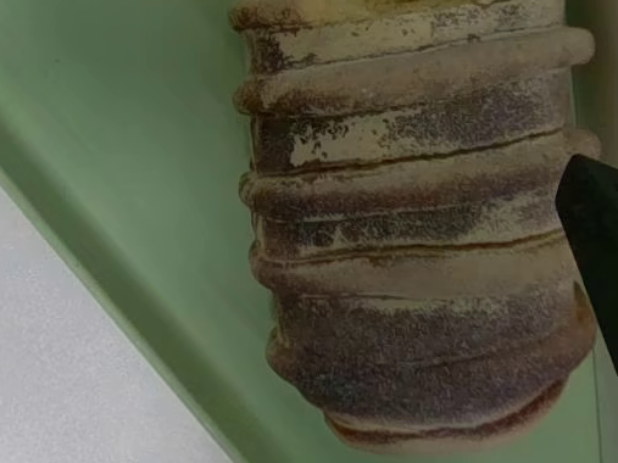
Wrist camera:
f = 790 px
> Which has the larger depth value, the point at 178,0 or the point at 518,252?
point at 178,0
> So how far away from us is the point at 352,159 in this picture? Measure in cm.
14.8
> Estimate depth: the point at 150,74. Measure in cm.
18.0
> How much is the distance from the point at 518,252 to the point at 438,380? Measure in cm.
2.9
